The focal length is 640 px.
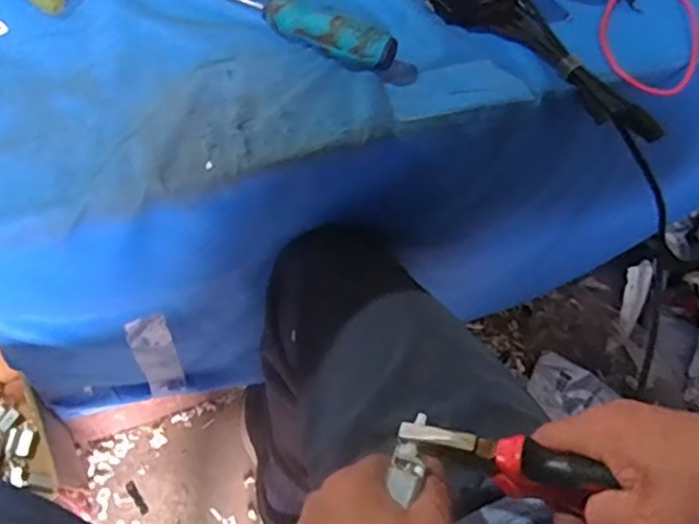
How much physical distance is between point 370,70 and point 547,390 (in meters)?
0.726

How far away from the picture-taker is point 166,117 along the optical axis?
17.24 inches

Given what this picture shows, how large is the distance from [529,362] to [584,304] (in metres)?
0.137

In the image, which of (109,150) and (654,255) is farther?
(654,255)

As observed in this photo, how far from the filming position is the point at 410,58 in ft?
1.643

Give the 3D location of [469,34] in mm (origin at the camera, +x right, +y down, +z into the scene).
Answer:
(97, -184, 519)

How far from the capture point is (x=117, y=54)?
464 millimetres

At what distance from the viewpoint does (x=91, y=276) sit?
0.473 m

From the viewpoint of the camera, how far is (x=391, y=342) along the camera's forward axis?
49.5 cm

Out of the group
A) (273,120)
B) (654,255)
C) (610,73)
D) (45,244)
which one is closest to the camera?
(45,244)

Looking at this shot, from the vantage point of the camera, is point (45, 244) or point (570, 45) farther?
point (570, 45)

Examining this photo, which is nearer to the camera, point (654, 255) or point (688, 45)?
point (688, 45)

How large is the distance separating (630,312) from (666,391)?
0.403 ft

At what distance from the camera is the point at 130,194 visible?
1.322ft

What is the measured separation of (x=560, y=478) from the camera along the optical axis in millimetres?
333

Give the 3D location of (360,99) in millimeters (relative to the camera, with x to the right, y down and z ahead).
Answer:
(8, -119, 471)

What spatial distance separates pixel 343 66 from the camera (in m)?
0.483

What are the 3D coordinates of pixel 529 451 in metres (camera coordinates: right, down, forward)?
(0.093, 0.098, 0.341)

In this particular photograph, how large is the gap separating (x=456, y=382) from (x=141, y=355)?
37.0cm

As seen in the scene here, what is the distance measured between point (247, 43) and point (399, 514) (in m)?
0.343

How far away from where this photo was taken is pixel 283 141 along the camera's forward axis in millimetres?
442

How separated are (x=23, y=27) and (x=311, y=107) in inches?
8.90

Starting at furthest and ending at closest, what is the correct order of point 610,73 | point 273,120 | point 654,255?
point 654,255, point 610,73, point 273,120
